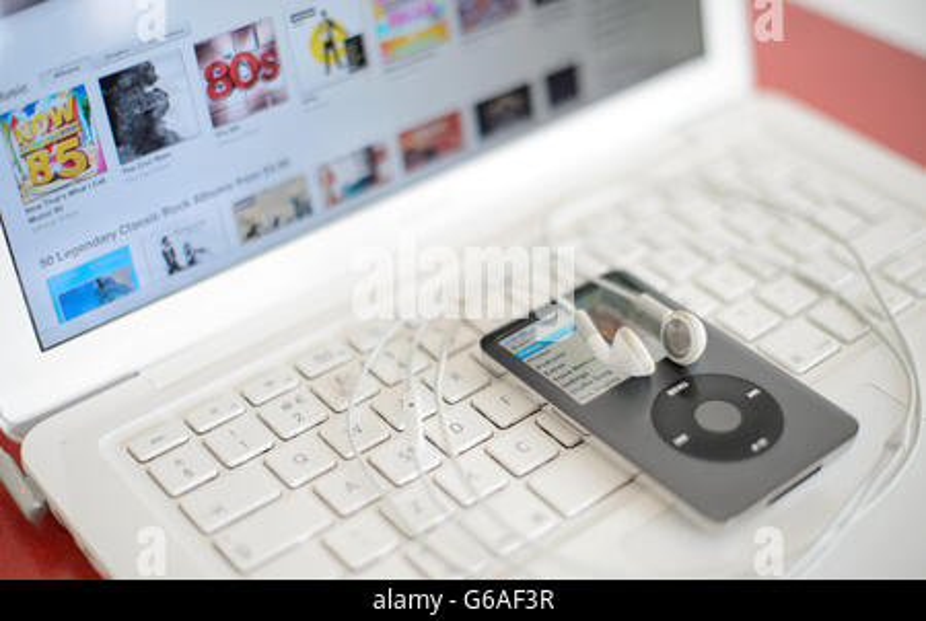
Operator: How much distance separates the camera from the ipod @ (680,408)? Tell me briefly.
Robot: Depth: 39.4 centimetres.
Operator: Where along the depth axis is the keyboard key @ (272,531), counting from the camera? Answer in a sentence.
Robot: It's roughly 37.9 centimetres from the lens.
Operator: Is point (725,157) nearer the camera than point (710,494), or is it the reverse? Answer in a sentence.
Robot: Point (710,494) is closest.
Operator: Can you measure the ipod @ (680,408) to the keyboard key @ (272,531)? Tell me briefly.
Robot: About 10.5 centimetres apart.
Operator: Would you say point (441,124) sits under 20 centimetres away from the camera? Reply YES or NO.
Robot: NO
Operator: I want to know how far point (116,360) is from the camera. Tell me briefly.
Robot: 41.7 centimetres from the camera.
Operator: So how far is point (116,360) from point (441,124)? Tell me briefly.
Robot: ~11.4 centimetres
